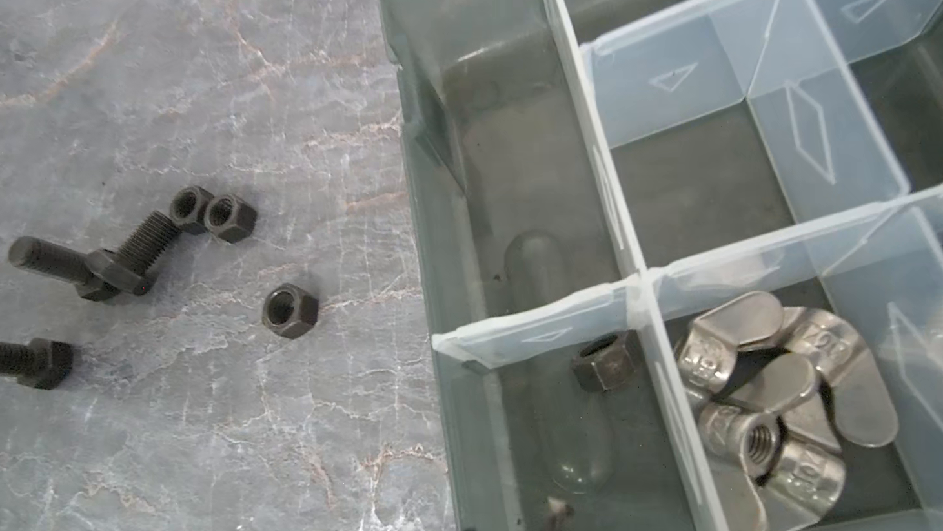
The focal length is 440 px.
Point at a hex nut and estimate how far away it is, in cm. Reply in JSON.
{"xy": [228, 213], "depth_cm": 23.0}
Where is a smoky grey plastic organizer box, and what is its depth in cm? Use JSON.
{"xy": [752, 49], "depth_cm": 14.9}
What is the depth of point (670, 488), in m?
0.150
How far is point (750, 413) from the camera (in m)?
0.135
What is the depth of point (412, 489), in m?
0.174
